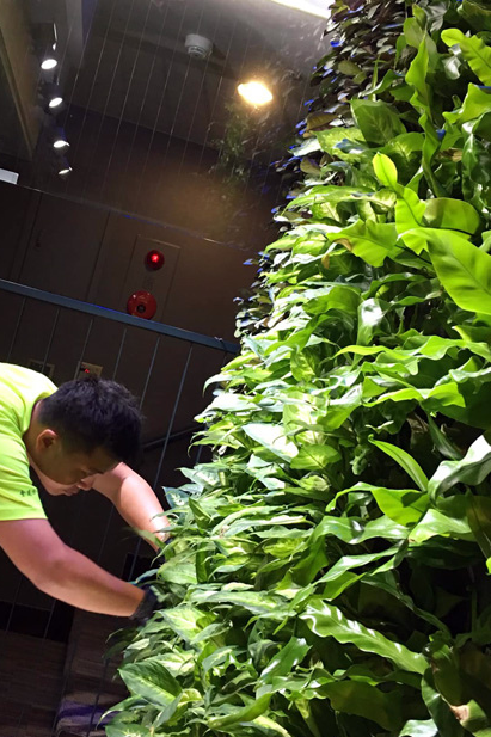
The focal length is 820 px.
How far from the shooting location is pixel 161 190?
4023 mm

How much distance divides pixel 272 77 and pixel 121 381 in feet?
5.50

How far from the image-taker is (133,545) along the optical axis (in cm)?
320

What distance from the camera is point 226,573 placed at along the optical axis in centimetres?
129

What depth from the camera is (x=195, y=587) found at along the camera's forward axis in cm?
130

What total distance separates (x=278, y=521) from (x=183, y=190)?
326cm

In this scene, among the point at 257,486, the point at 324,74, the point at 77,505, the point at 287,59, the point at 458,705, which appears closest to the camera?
the point at 458,705

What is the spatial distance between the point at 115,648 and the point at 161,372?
7.55ft

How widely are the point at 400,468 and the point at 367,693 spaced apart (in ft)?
0.87

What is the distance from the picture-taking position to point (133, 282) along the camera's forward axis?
4.03 m

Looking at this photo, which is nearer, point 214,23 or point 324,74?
point 324,74

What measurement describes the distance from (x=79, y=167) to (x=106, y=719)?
2464 mm

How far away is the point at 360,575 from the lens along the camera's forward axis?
0.73 meters

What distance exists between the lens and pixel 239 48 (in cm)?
403

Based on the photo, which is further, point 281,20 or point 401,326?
point 281,20

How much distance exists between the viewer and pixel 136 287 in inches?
159

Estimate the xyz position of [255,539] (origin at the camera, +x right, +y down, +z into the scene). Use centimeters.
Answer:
(1, 24, 116)

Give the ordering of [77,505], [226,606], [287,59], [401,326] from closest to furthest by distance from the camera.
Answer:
1. [401,326]
2. [226,606]
3. [77,505]
4. [287,59]

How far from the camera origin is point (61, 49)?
3845mm

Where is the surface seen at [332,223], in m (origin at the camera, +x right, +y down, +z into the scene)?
(0.13, -0.21, 1.19)

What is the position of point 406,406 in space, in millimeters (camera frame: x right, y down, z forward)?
(164, 39, 829)

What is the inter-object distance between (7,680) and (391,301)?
8.89 ft

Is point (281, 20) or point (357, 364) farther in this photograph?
point (281, 20)
